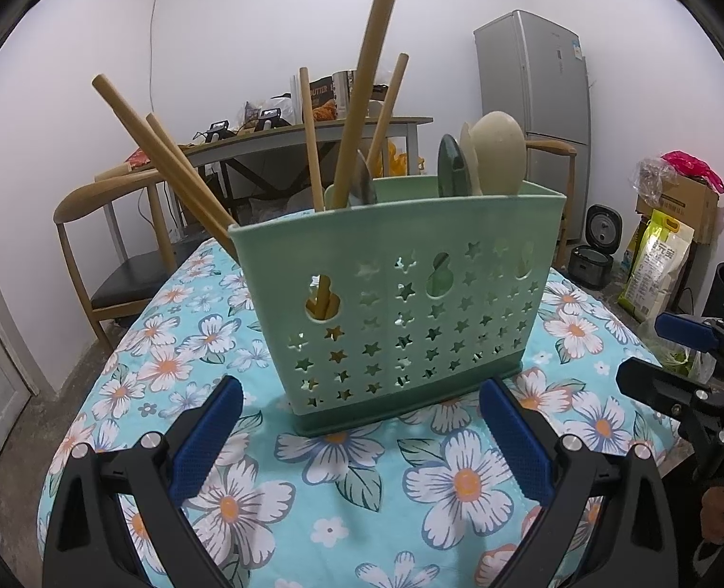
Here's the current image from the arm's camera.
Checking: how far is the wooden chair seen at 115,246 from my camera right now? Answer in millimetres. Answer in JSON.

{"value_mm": 804}

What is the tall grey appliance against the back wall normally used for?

Keeping food cold

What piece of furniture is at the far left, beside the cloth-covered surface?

A wooden chair with a dark seat

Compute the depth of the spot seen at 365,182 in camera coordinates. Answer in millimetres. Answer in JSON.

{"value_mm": 115}

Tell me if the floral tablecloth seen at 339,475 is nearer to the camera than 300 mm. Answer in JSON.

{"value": true}

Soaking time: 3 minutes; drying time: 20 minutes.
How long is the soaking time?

The soaking time is 3 minutes.

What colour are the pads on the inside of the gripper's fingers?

Blue

